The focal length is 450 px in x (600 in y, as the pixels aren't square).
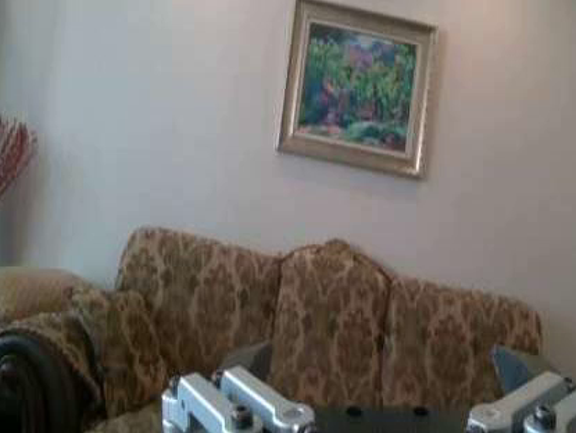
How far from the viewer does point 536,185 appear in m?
2.360

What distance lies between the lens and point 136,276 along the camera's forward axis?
2.224 m

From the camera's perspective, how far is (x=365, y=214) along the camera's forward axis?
245.9 cm

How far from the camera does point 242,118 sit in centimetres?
255.1

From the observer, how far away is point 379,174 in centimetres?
246.3

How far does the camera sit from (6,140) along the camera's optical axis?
260.7cm

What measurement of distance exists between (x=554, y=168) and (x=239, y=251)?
5.776ft

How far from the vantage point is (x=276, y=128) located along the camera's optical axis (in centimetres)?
252.3

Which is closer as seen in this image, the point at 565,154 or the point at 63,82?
the point at 565,154

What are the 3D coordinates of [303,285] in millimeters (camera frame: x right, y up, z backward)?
(80, -246, -2186)

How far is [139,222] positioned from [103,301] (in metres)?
0.787

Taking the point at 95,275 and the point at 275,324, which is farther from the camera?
the point at 95,275

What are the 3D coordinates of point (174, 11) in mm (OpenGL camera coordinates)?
(-623, 858, -2616)

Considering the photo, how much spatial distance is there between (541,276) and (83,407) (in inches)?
87.13

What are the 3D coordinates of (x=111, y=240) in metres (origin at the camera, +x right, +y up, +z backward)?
(-0.931, -0.096, -2.582)

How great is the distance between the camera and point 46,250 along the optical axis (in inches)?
102.98

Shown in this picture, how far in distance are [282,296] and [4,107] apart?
1.744m

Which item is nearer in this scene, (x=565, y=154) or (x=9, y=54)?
(x=565, y=154)

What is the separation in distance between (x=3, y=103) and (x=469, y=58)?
2585 millimetres

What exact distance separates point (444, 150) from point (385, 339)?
0.887 meters

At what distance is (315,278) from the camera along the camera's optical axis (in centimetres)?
218.7
